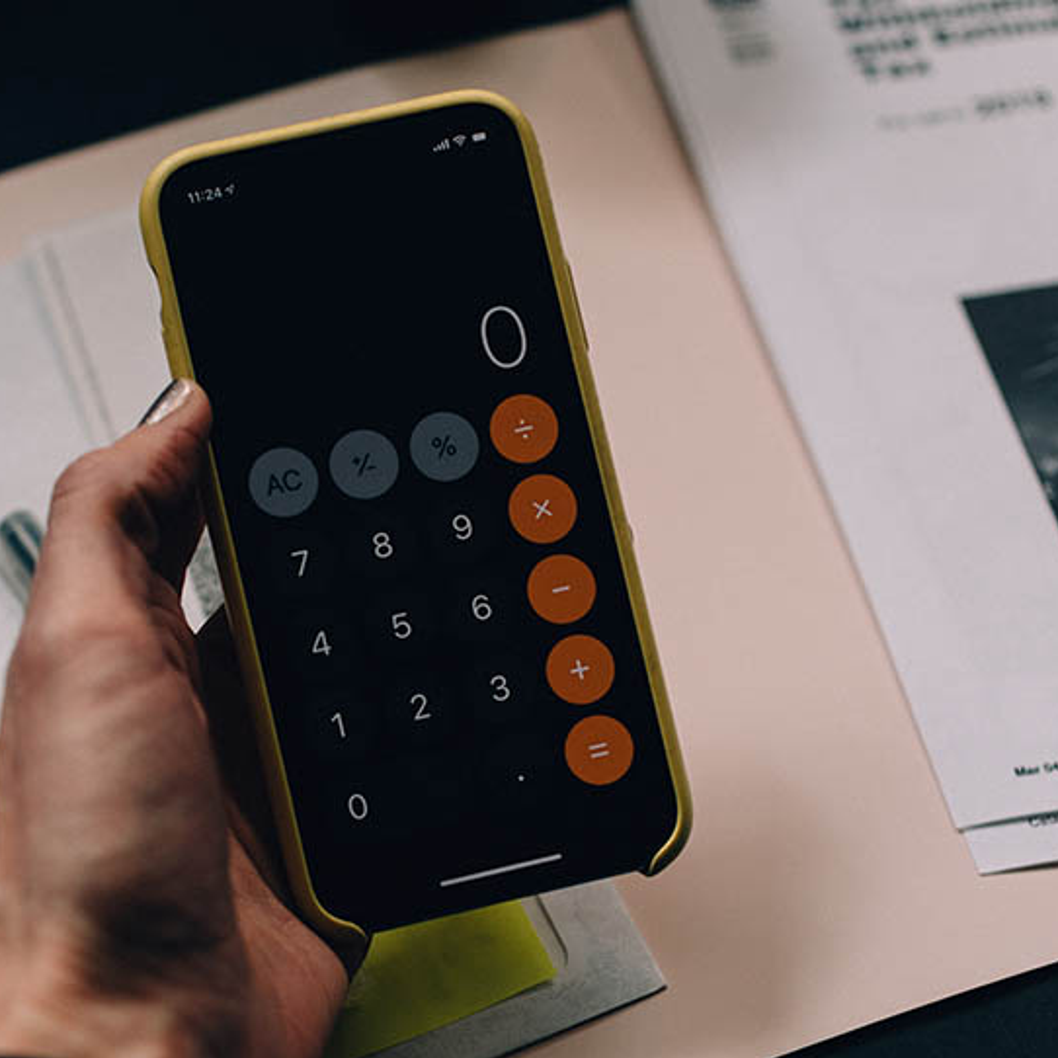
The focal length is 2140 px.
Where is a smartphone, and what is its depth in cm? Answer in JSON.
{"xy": [416, 514], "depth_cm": 38.5}
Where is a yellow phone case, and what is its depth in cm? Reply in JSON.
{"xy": [229, 545], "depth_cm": 37.9}
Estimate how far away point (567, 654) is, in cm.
38.4
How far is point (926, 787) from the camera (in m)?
0.422
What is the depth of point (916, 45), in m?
0.499
